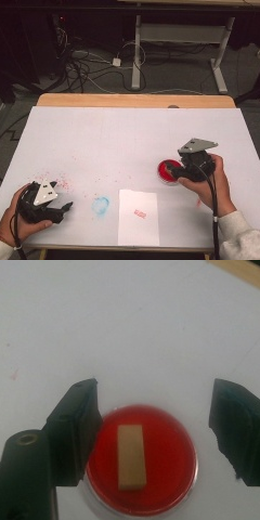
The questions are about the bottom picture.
The estimated length of the small wooden stamp block at pixel (131, 455) is 36 mm.
The small wooden stamp block at pixel (131, 455) has a width of 15 mm.
The small wooden stamp block at pixel (131, 455) appears at a camera distance of 135 mm.
